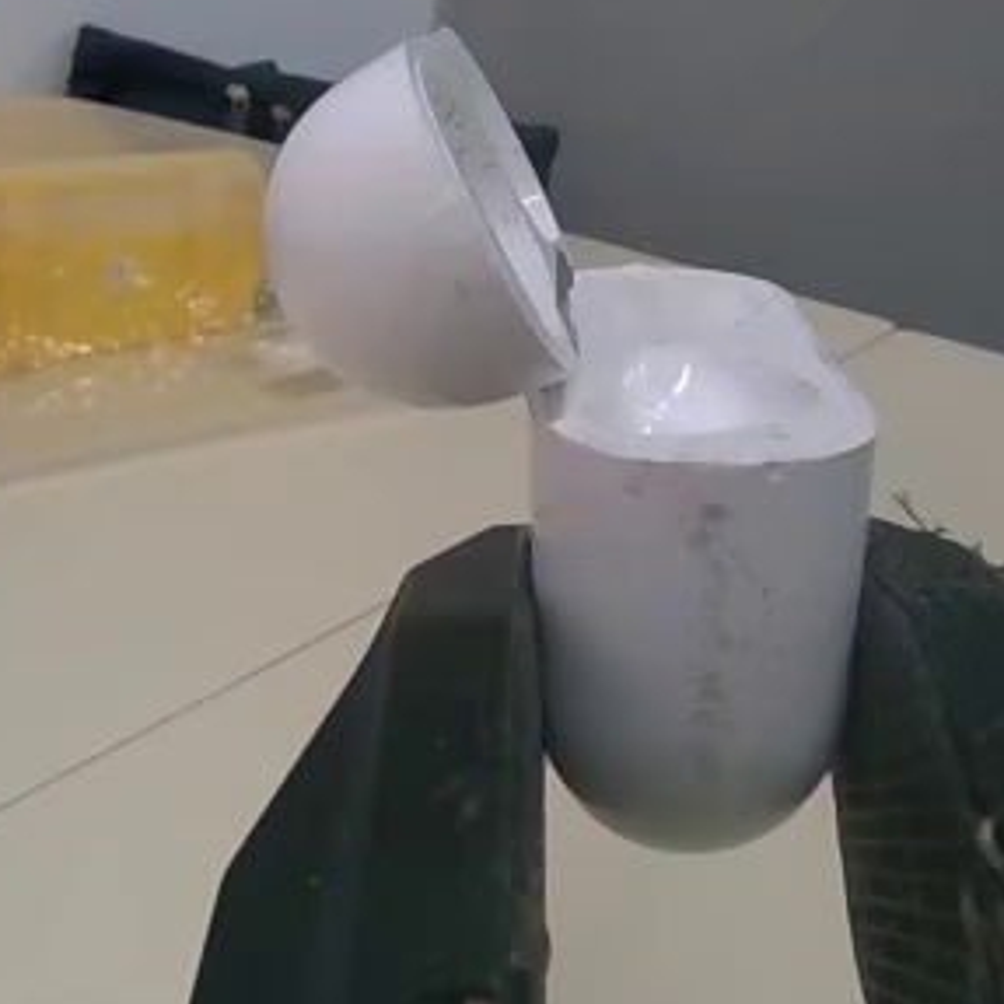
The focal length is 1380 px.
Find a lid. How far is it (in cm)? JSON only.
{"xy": [421, 274], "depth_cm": 7.4}
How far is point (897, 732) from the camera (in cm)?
7.4
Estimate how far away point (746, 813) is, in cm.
8.2
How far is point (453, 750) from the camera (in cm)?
6.9
